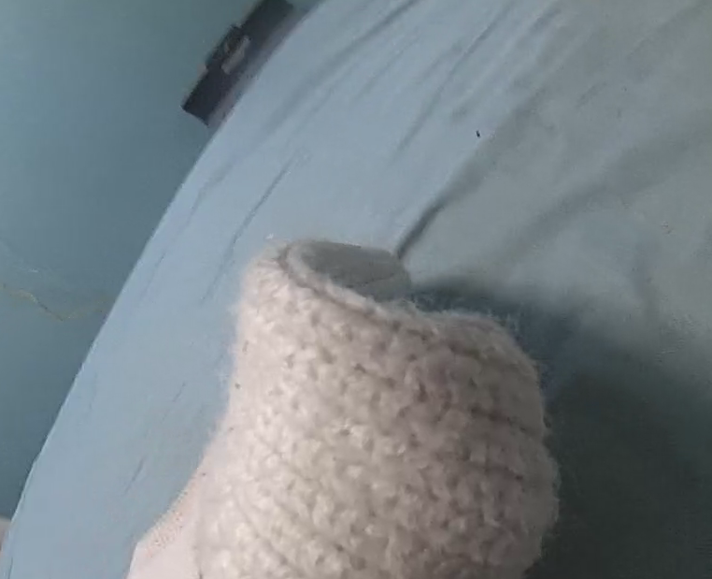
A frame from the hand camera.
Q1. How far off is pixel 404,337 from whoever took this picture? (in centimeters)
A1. 8.0 cm

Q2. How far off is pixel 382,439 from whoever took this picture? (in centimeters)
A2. 7.7 cm

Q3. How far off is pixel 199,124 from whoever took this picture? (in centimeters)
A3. 164.0 cm

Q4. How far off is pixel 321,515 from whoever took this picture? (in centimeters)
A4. 7.6 cm

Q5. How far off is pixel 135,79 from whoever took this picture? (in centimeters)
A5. 150.9 cm

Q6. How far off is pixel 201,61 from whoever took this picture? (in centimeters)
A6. 158.0 cm

